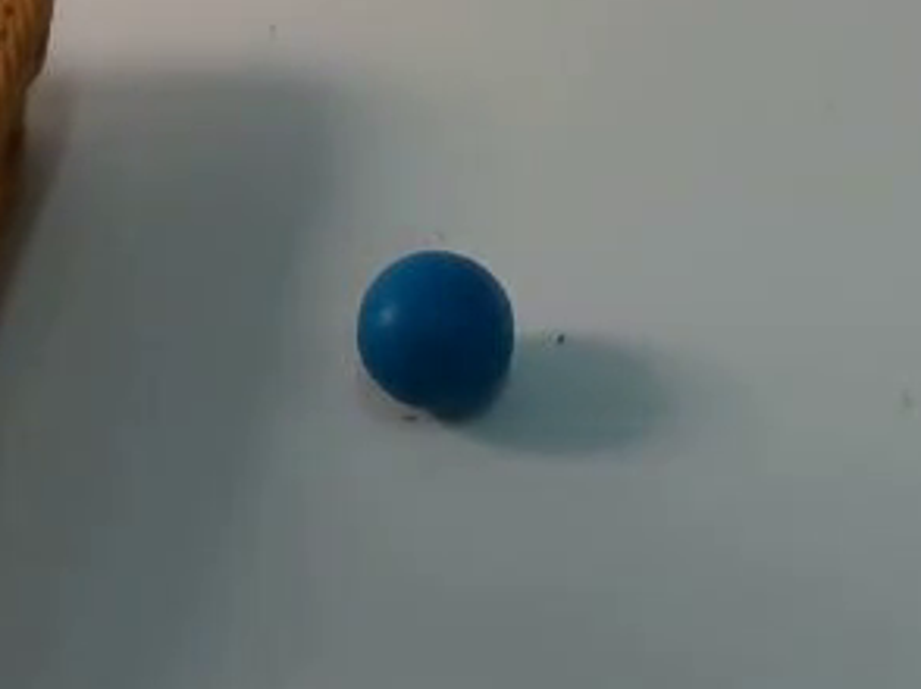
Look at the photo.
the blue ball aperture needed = 4.1 cm
